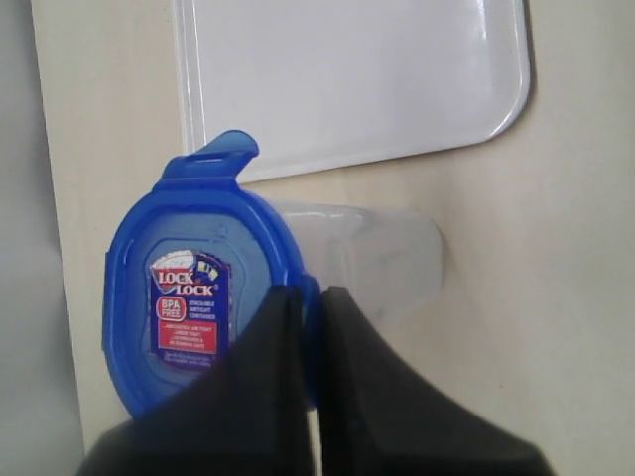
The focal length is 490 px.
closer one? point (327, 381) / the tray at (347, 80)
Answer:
Point (327, 381).
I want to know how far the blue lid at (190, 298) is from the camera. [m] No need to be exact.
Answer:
Approx. 0.14 meters.
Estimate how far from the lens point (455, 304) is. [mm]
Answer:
Approx. 282 millimeters.
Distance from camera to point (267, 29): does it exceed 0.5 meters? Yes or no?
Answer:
No.
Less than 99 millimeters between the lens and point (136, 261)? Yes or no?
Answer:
No.
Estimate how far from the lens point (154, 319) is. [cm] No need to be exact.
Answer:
Approx. 15 centimeters.
